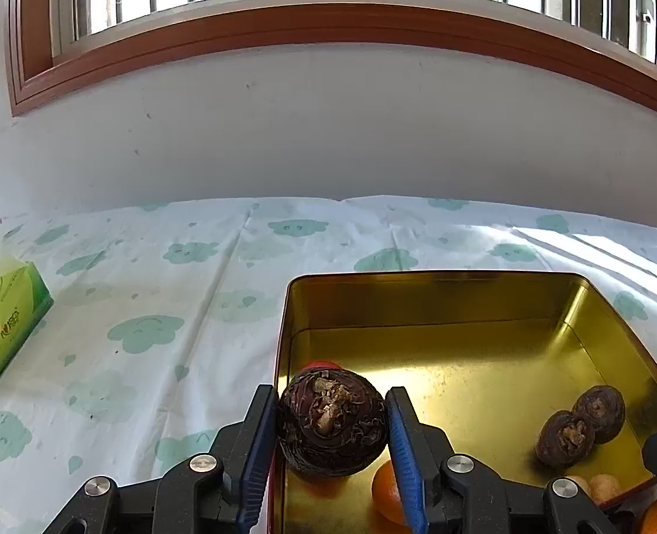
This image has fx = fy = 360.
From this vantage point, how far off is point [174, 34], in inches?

18.2 in

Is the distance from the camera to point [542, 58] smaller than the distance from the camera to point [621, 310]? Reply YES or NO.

NO

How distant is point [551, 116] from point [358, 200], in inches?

15.4 in

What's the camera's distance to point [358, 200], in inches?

18.2 in

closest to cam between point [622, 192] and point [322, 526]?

point [322, 526]

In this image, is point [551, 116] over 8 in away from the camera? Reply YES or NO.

YES

